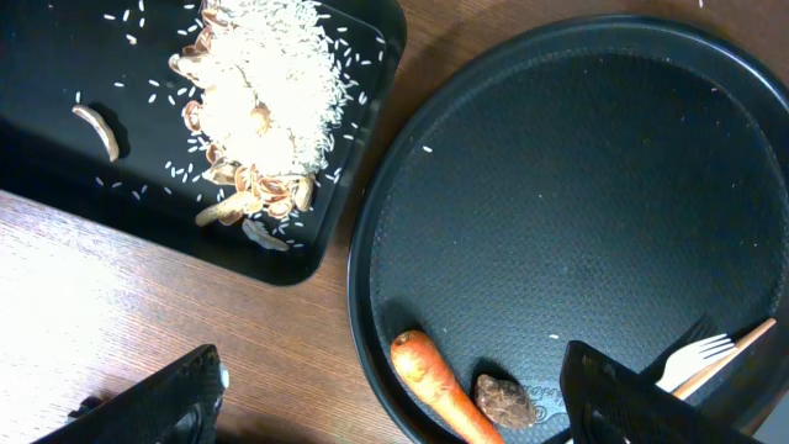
1. If a pointer moved straight across the picture from right to left, would it pass the wooden stick at [703, 376] before the carrot at [423, 369]?
yes
2. Which side of the wooden stick at [703, 376], right or left, should a spoon go if it must sit between the wooden stick at [703, 376] and the carrot at [423, 369] in the picture?
left
